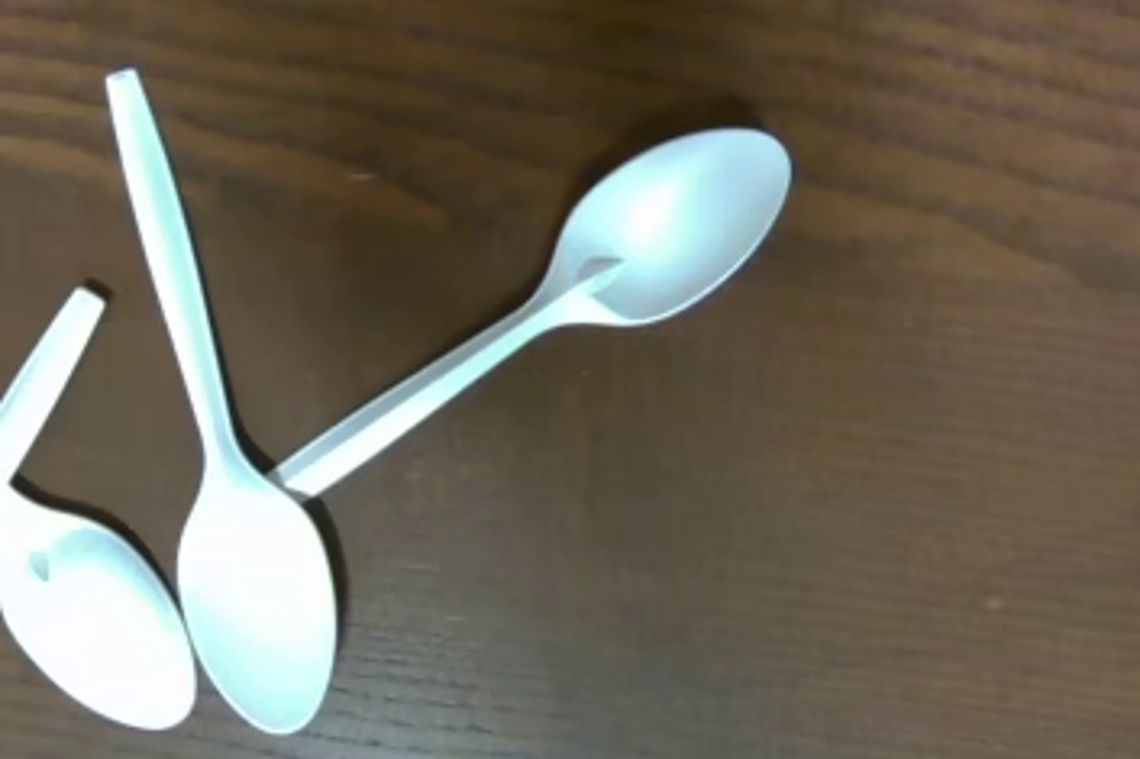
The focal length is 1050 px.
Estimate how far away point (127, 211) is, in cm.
26.2
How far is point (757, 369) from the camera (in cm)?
26.5
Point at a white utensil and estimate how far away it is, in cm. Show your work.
Location: (250, 560)
Opposite edges: (128, 73), (293, 731)
Apparent span = sqrt((293 - 128)^2 + (731 - 73)^2) = 678 px
Physical span: about 16.9 cm
Distance = focal length * physical span / apparent span = 1050 * 16.9 / 678 = 26.2 cm
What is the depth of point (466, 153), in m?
0.26
